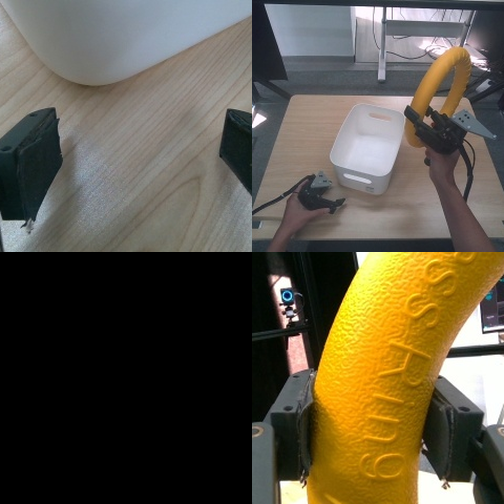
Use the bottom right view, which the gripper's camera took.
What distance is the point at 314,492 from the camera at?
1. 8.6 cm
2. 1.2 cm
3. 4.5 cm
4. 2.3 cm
1
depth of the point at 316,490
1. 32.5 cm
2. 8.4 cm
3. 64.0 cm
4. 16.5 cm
2
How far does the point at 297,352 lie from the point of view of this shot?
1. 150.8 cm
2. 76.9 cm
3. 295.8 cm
1
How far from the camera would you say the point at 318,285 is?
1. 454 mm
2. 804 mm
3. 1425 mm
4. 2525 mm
3
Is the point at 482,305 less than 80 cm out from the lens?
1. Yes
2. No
2
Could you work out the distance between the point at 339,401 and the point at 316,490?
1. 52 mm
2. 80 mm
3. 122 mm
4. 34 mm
4
